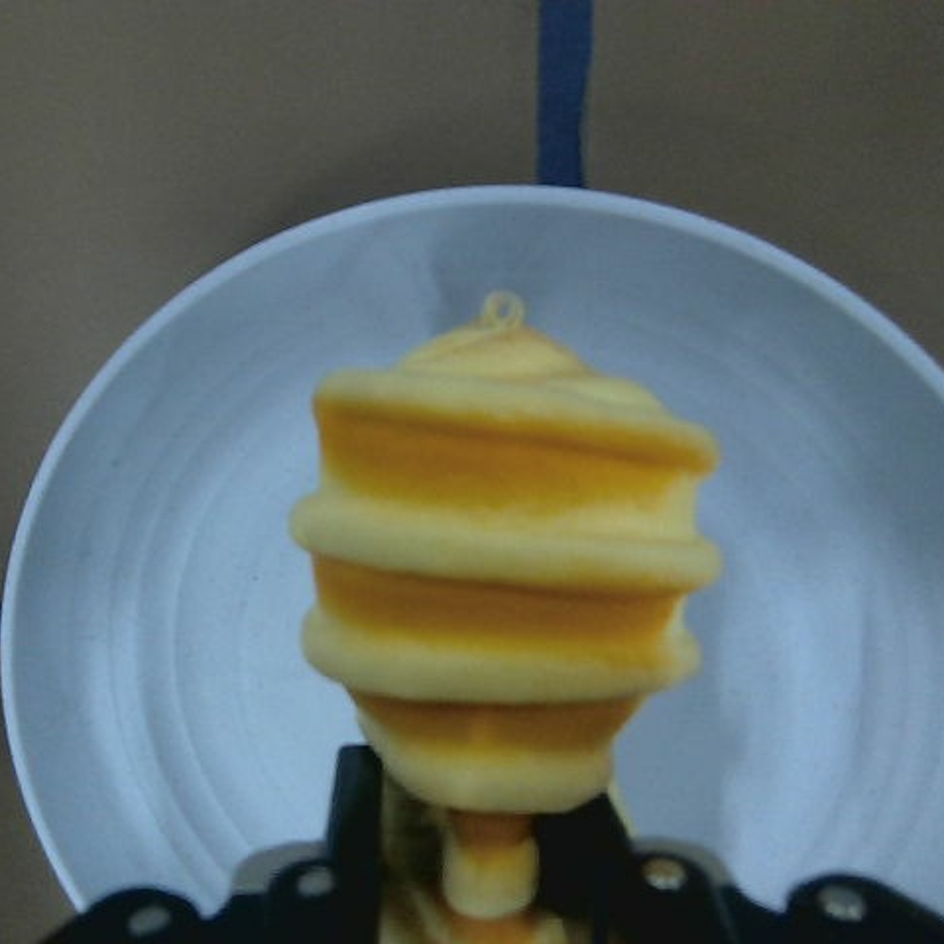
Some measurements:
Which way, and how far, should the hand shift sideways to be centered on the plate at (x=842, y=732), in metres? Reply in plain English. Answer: Taken left-right from the claw, the plate is located 0.079 m to the right.
